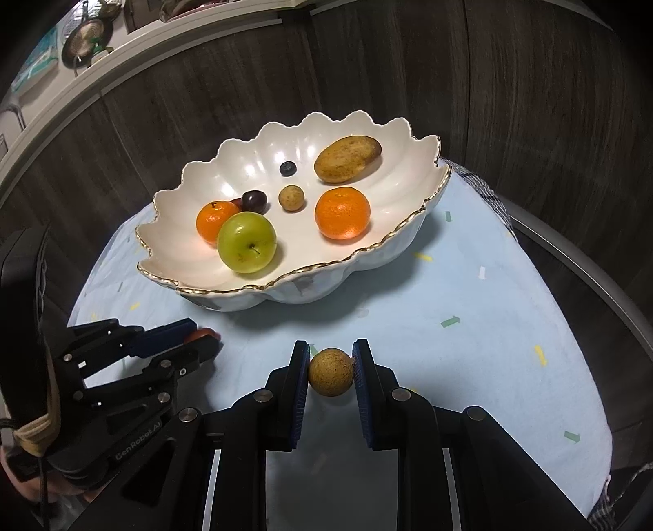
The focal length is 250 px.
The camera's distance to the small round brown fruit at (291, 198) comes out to 9.2 inches.
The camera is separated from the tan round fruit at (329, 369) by 4.0 inches.
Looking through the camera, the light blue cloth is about 5.1 inches away.
